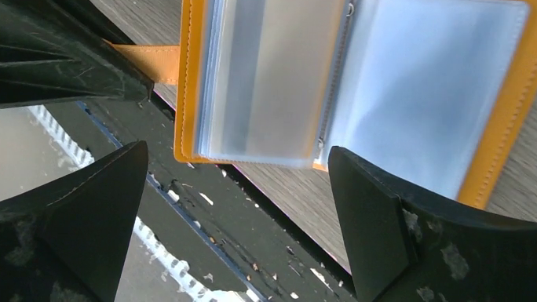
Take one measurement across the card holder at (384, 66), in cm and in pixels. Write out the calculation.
Actual span ≈ 14.8 cm
Opposite edges: (180, 59), (532, 101)
Apparent span = sqrt((532 - 180)^2 + (101 - 59)^2) = 354 px
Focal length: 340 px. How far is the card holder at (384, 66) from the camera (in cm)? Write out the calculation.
Depth = focal length * actual span / apparent span = 340 * 14.8 / 354 = 14.2 cm
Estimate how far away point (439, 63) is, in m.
0.140
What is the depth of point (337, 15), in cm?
15.0
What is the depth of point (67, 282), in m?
0.085
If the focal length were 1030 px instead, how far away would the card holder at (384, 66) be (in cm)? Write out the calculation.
Depth = focal length * actual span / apparent span = 1030 * 14.8 / 354 = 43.1 cm
